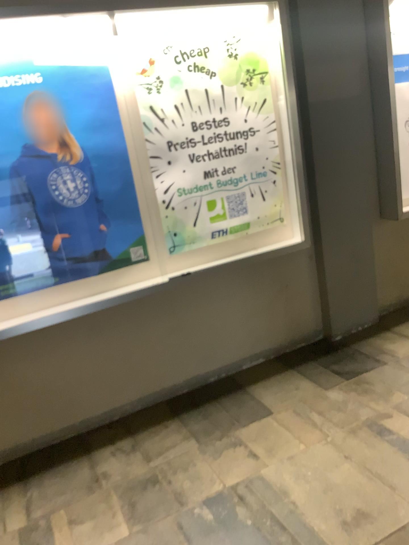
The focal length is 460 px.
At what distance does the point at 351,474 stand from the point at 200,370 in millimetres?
1192

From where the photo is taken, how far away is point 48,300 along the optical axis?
243 centimetres

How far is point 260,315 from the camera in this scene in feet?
10.1

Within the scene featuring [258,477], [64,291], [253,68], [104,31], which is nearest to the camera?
[258,477]

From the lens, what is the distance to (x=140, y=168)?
99.6 inches

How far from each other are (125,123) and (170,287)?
96cm

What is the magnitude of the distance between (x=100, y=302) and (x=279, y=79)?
1676 mm

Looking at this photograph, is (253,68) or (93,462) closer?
(93,462)

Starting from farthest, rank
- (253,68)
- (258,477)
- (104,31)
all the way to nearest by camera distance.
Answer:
(253,68), (104,31), (258,477)

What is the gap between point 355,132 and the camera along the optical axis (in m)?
3.08

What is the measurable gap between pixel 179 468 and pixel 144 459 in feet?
0.68

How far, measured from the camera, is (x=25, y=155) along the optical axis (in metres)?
2.27

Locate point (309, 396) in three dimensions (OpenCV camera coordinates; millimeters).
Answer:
(604, 743, 2635)

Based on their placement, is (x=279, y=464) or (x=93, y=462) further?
(x=93, y=462)

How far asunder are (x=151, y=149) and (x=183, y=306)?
37.6 inches

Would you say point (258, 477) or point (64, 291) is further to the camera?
point (64, 291)

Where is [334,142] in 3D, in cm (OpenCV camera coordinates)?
(86, -81, 301)

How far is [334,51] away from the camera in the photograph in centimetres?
288

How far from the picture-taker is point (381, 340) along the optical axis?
3145 mm

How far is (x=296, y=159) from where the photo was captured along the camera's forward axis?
289 centimetres

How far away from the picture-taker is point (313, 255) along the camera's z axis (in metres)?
3.16

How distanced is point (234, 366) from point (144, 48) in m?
1.99

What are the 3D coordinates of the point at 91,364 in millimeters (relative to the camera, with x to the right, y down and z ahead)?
(-643, 561, 2639)
